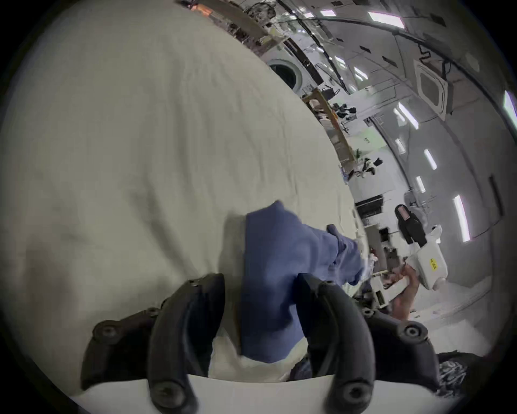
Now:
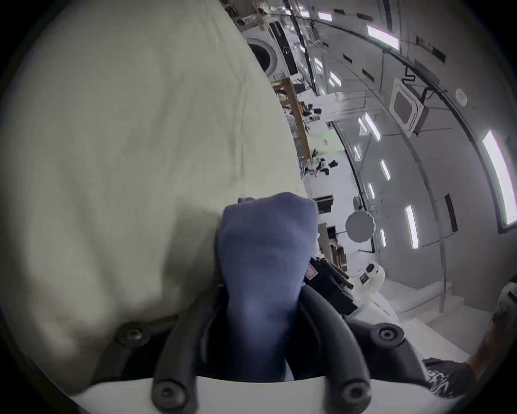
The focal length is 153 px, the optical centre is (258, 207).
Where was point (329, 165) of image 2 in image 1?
[374, 164]
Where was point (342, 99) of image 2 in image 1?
[373, 92]
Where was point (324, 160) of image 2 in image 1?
[368, 160]
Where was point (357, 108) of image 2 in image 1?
[390, 98]
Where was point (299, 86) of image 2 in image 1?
[328, 92]
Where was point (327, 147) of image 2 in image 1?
[369, 145]
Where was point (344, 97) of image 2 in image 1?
[374, 90]
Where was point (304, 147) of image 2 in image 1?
[346, 150]
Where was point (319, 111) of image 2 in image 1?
[354, 110]
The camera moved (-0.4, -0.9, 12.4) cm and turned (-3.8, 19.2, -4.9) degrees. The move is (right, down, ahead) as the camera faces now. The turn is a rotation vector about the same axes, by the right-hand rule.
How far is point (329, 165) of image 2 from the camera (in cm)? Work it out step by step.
In image 1: (374, 164)
Lens distortion: too large to triangulate
Estimated depth ≈ 417.4 cm
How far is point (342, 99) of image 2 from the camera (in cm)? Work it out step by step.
In image 1: (373, 92)
Lens distortion: too large to triangulate
Estimated depth ≈ 505.0 cm
